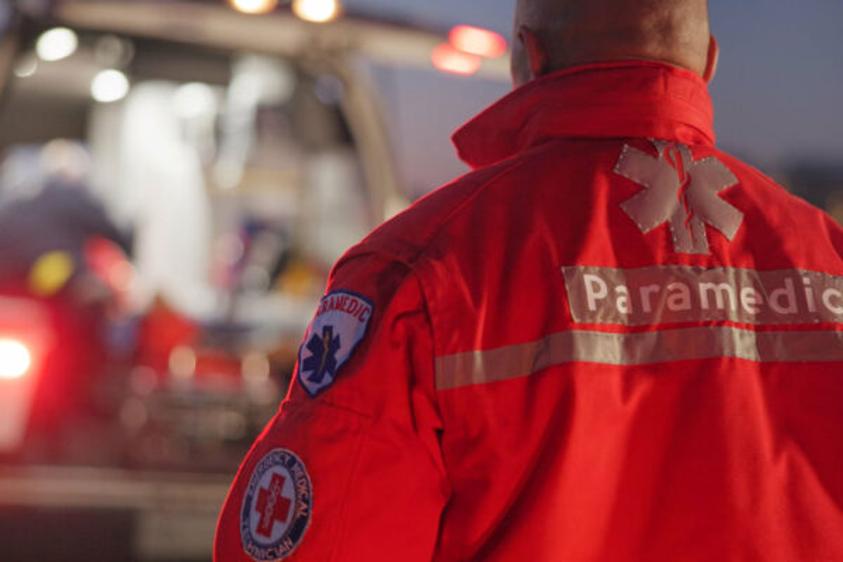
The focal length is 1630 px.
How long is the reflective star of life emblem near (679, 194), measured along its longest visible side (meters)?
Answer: Probably 0.12 m.
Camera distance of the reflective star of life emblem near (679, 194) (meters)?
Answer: Maybe 1.39 m.
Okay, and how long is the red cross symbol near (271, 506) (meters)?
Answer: close to 0.05 m
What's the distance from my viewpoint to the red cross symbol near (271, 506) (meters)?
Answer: Roughly 1.33 m.
